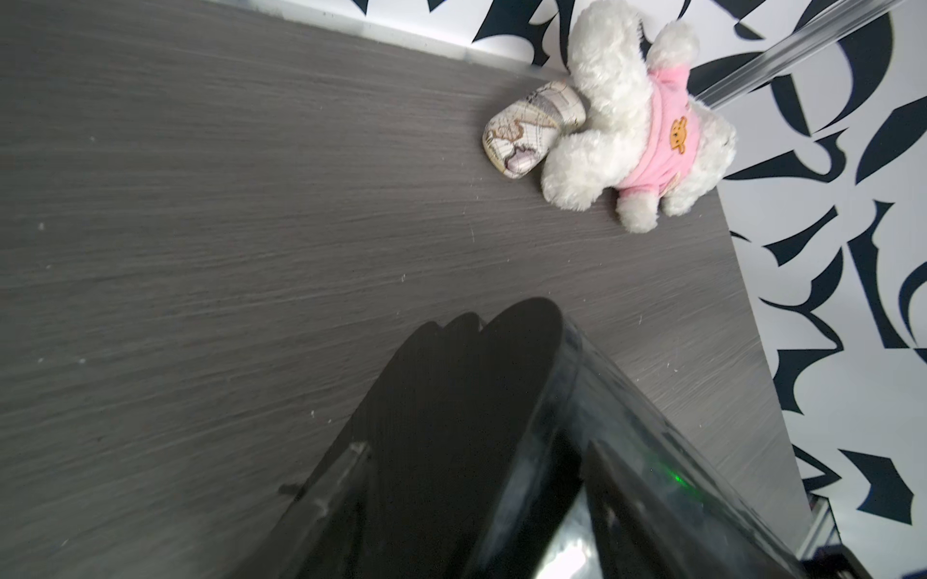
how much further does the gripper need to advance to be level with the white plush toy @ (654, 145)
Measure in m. 0.339
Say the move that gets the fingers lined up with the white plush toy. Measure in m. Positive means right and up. 0.212, 0.047
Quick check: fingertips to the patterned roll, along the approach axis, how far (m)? 0.300
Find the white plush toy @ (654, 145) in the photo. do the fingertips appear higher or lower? lower
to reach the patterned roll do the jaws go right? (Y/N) Y
